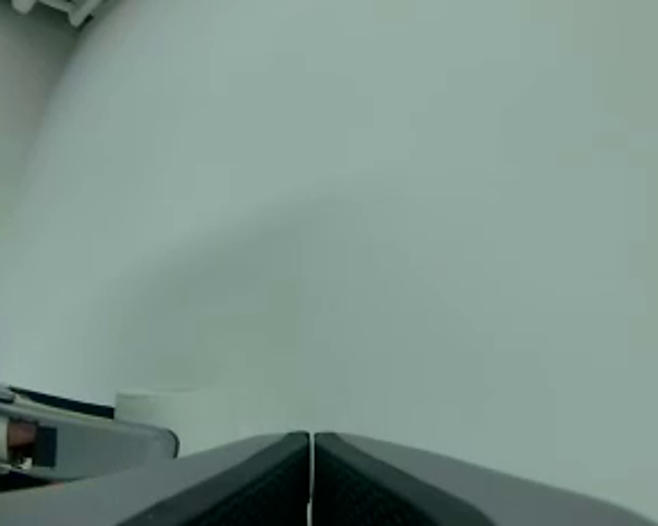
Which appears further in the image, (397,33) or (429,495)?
(397,33)

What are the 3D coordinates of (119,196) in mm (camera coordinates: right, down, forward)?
(-316, -102, 464)

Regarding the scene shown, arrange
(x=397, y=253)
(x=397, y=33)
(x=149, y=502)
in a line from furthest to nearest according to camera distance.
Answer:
1. (x=397, y=33)
2. (x=397, y=253)
3. (x=149, y=502)

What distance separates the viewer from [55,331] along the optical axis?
0.47 meters

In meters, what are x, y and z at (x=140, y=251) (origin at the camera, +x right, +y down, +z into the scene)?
(-0.235, -0.015, 0.394)

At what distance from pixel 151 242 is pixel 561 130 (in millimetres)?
420

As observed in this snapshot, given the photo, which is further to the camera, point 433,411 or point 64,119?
point 64,119

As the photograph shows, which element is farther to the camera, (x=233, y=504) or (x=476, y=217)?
(x=476, y=217)

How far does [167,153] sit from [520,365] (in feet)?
1.50

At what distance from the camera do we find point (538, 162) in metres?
0.21

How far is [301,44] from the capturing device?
0.35 meters

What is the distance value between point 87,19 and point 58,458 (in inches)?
75.14

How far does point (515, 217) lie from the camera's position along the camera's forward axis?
0.21 m

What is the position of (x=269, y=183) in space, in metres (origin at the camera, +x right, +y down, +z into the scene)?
(-0.055, -0.075, 0.314)

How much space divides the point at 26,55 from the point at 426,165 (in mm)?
1702

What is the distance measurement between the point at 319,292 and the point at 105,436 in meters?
0.17

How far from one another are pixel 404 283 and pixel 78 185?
0.66 m

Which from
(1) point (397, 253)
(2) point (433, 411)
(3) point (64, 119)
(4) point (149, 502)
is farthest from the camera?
(3) point (64, 119)

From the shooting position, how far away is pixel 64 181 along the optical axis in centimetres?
62.8

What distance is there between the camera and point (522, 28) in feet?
0.77

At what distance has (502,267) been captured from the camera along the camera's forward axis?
204mm

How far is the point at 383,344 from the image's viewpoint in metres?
0.23

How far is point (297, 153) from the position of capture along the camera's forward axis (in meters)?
0.31
